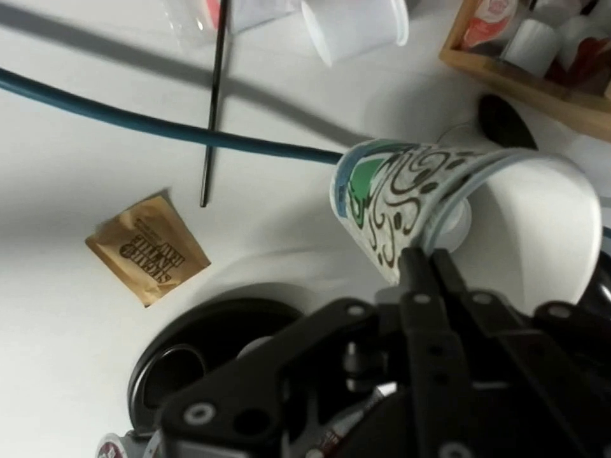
- Which is further into the scene, point (171, 385) or point (606, 381)? Reply in plain English.
- Point (171, 385), it's more distant.
- Say the depth of point (9, 194). Reply in plain English.
- It's 25.5 centimetres away.
- Nearer to camera: point (317, 34), or point (559, 131)? Reply in plain English.
- Point (317, 34) is nearer the lens.
- What's the range from the camera to point (305, 285)? Reply in plain English.
- 35.5 centimetres.
- How far does the camera sit from point (385, 57)? Reply in plain English.
- Looks like 29.5 centimetres.
- Checking: how far is point (559, 131) from point (606, 381)? Reply in plain English.
- It's about 33.1 centimetres.
- Give the 3D distance separating point (317, 34) and point (385, 57). Reply in plain English.
- approx 6.2 centimetres
